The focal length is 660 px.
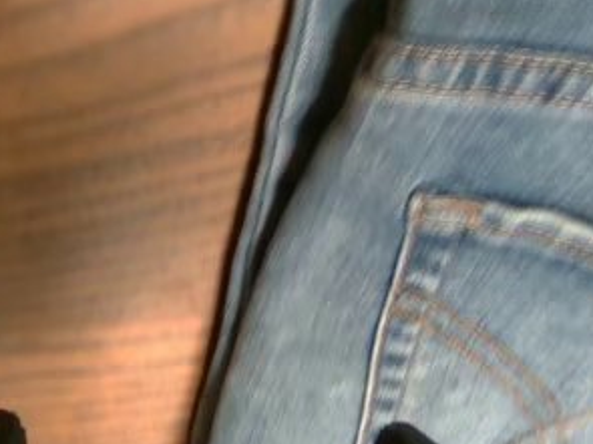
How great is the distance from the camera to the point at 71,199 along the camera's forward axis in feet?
0.501

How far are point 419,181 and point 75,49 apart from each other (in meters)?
0.092

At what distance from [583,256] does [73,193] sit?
140 millimetres

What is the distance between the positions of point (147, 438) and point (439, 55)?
0.137 metres

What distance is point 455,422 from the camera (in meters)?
0.212

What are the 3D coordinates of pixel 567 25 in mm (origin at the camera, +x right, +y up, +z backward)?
(66, 49, -171)

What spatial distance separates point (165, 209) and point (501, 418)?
0.417 feet

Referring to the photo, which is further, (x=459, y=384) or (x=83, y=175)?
(x=459, y=384)

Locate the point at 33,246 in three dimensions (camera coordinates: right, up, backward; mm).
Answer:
(-65, -6, -155)

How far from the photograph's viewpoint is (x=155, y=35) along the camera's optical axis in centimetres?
14.2

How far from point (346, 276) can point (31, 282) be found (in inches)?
3.32

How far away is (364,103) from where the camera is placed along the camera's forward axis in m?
0.165

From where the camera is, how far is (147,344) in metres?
0.180

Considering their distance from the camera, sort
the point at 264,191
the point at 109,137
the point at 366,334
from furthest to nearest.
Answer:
the point at 366,334 → the point at 264,191 → the point at 109,137

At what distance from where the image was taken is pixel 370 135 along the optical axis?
0.169 m

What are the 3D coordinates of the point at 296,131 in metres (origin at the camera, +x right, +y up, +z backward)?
(-0.001, 0.023, -0.164)

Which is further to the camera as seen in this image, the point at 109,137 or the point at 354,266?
the point at 354,266

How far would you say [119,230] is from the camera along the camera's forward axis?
0.161 m

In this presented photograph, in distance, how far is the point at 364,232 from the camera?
0.588 ft

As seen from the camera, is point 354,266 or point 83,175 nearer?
point 83,175

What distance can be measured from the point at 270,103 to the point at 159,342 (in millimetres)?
74

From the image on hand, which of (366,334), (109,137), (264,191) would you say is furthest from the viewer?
(366,334)

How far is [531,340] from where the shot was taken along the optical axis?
0.669 ft
